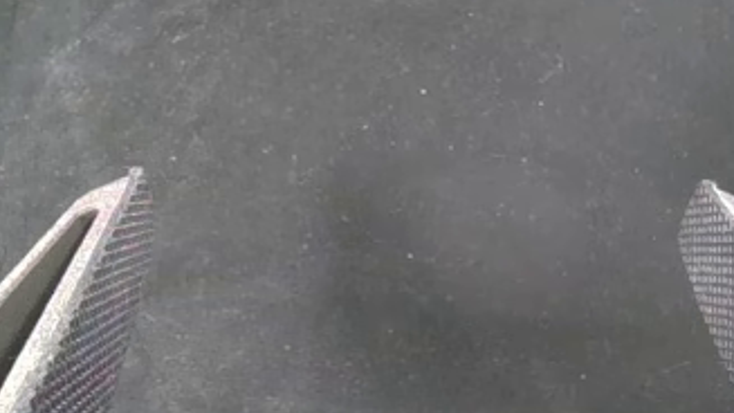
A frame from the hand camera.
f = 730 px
The distance between the lens and the spot at (367, 322) is eighteen centimetres.
The camera sees the spot at (288, 387) at a depth of eighteen centimetres.
The distance between the lens and the spot at (501, 319) is eighteen centimetres.
